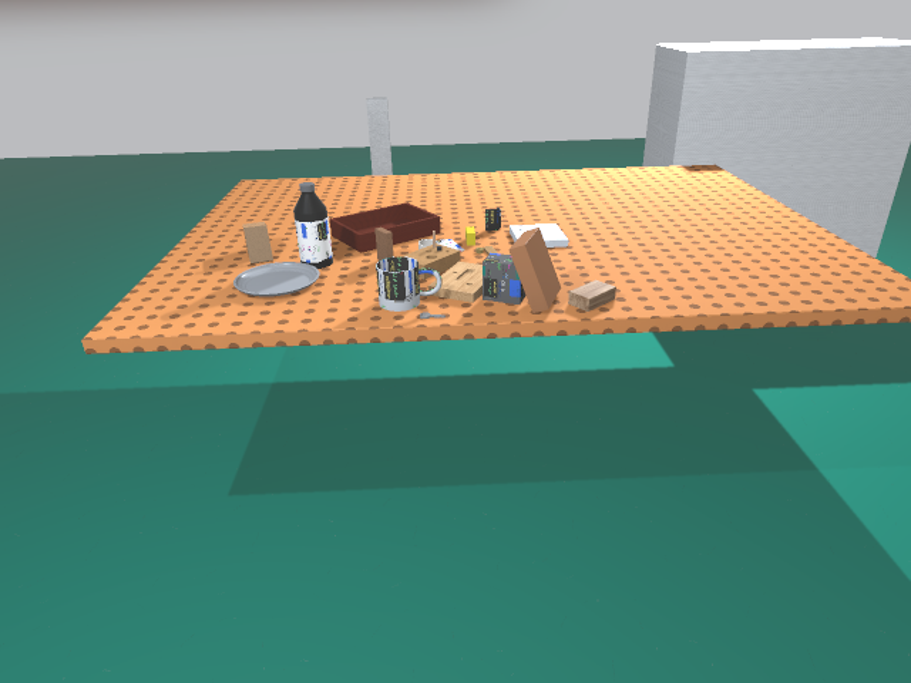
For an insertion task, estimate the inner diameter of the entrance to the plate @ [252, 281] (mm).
157 millimetres
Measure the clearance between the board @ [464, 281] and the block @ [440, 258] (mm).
18 millimetres
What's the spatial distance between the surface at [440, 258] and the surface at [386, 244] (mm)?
120 millimetres
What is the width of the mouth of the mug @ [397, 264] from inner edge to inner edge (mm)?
74 millimetres
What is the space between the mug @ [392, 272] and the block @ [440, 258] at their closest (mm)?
77 millimetres
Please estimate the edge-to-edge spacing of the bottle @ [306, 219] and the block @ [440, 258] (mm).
155 millimetres
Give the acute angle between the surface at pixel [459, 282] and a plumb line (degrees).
86 deg
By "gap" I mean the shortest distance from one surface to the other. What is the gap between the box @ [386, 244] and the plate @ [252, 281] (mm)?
136 millimetres
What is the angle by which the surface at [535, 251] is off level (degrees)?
68 deg
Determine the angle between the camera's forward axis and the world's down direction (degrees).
62 deg
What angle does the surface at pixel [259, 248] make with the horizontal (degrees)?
58 deg
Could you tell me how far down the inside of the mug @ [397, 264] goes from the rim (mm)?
67 millimetres
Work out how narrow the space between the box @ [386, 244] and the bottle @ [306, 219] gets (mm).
95 millimetres
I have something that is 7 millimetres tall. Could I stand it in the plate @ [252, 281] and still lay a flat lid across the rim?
yes
